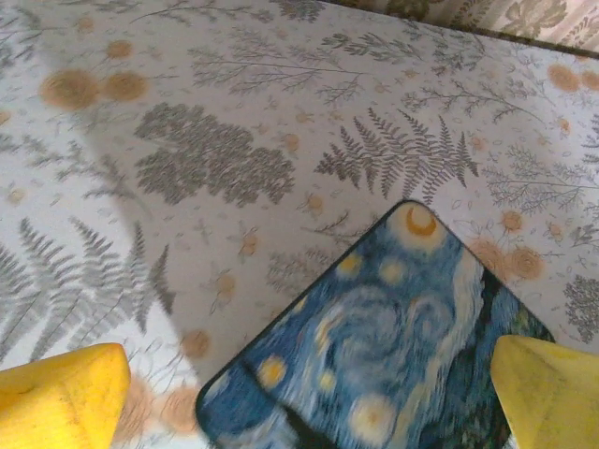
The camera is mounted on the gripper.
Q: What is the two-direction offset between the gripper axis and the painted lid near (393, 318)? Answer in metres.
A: right by 0.047 metres, then down by 0.059 metres
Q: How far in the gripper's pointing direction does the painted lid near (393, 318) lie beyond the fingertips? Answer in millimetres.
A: 86 millimetres
